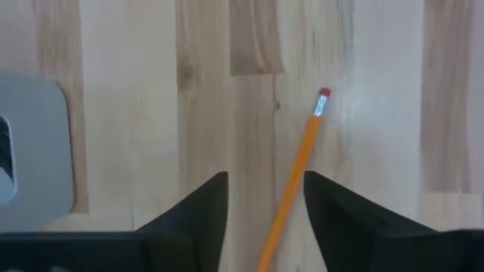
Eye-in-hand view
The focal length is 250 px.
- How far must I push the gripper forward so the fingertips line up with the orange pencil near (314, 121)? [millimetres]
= 73
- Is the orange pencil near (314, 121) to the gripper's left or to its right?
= right
